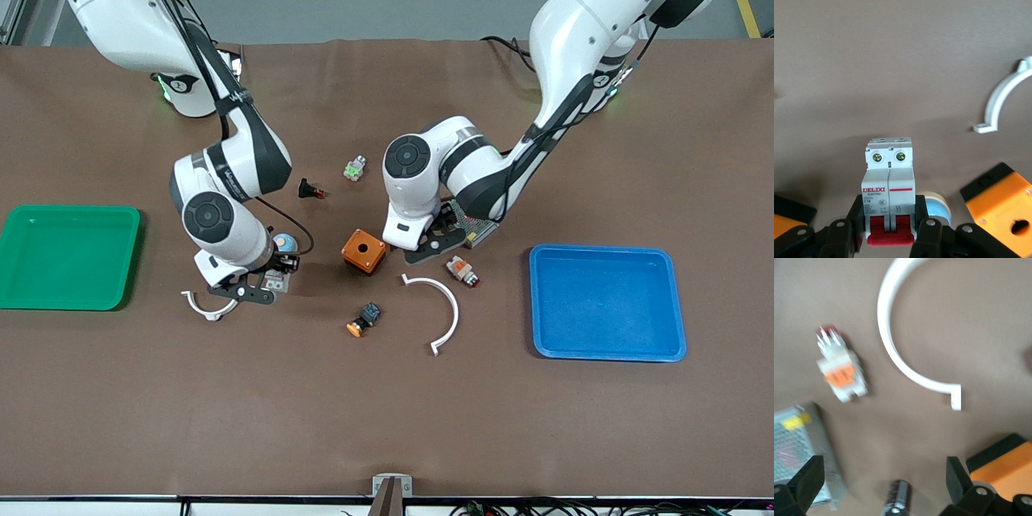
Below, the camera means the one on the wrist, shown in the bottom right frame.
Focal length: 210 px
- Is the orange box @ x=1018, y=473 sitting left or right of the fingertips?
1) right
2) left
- 1) right
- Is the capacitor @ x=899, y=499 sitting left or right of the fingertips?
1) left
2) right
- 2) right
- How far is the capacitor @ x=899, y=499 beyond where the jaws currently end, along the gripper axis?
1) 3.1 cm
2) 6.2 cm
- 2) 6.2 cm
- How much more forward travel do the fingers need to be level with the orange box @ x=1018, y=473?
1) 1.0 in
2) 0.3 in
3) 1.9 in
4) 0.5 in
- 1) 1.0 in
